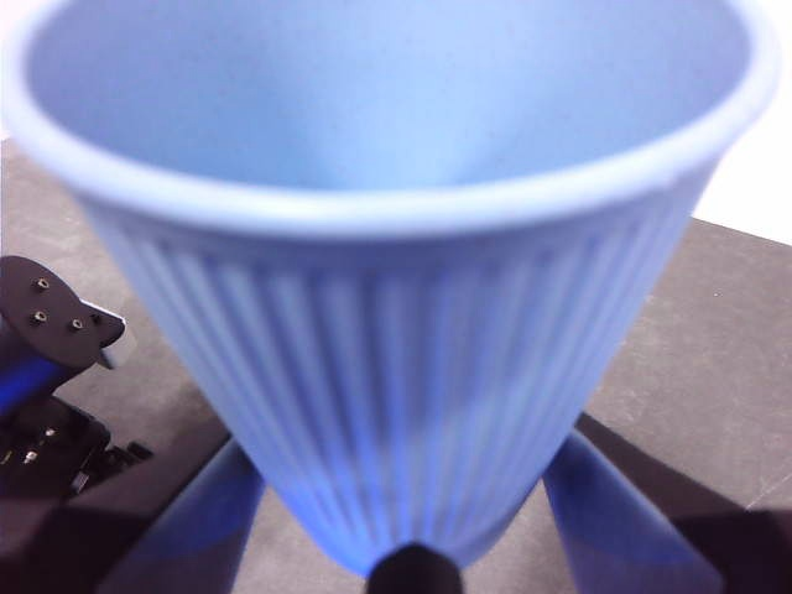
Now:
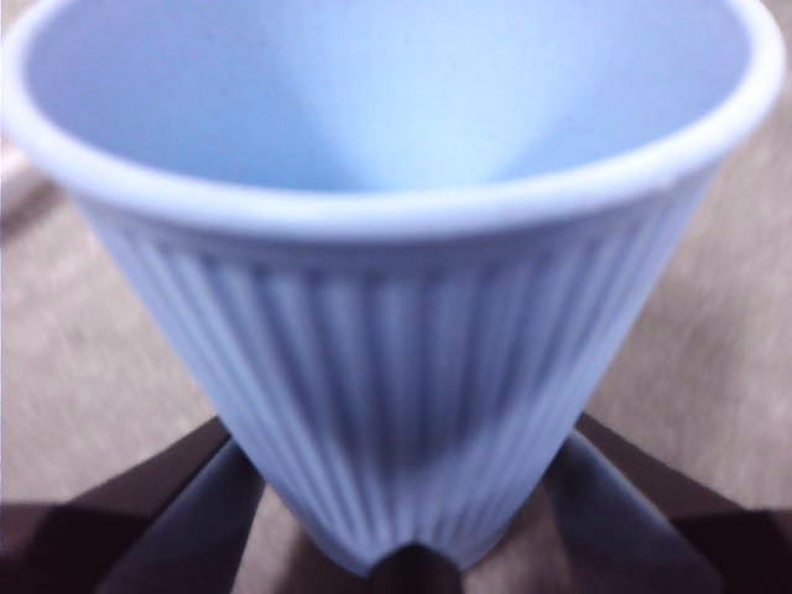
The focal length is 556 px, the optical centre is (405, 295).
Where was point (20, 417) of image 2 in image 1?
hidden
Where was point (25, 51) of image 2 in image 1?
on the gripper
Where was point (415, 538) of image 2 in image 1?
moved
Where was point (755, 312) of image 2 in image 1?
hidden
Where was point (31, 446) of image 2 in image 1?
hidden
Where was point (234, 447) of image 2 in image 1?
on the gripper
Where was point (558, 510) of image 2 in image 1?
on the gripper
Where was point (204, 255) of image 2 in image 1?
on the gripper
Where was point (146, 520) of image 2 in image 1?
on the gripper
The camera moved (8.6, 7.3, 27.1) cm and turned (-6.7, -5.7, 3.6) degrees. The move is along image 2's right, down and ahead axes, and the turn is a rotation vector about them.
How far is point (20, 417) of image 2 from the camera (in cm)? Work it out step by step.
Match in image 1: hidden, so can't triangulate
Estimated depth ≈ 16.4 cm
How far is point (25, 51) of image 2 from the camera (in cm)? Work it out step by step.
Match in image 1: it moves with the camera, so can't triangulate
Estimated depth ≈ 6.1 cm
